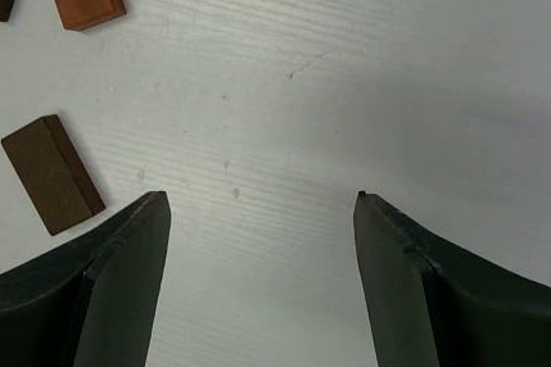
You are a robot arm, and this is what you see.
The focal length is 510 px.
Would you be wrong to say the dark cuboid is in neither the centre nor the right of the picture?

no

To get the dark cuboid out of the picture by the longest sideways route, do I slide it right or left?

right

